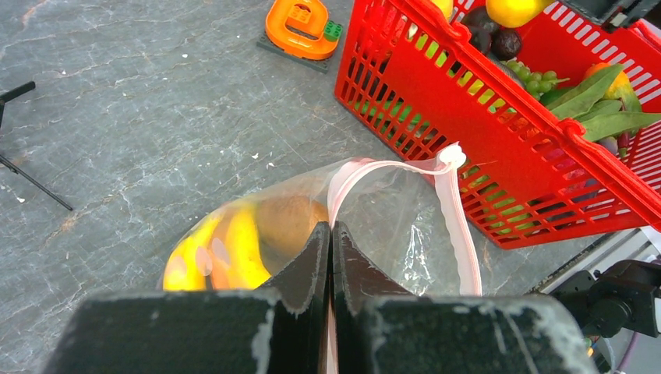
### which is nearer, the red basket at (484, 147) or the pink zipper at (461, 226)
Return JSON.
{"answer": "pink zipper"}

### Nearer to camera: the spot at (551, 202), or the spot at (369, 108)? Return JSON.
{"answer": "spot at (551, 202)"}

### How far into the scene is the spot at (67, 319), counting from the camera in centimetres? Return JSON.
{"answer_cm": 34.0}

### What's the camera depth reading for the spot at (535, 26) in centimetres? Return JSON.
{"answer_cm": 54.3}

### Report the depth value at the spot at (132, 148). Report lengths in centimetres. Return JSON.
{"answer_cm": 43.4}

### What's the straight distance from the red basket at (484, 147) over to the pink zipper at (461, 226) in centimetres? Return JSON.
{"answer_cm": 24.4}

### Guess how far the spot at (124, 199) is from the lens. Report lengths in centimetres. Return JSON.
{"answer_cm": 40.5}

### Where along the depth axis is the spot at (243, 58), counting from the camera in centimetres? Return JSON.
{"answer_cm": 55.0}

